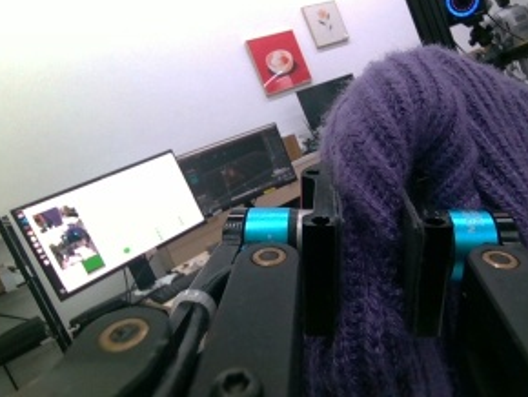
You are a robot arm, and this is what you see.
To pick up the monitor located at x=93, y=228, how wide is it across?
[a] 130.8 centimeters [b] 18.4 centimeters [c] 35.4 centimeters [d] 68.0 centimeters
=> c
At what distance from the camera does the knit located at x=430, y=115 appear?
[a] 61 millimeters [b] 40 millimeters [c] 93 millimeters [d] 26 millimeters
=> c
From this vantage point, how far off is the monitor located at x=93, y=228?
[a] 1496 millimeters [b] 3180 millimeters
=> a
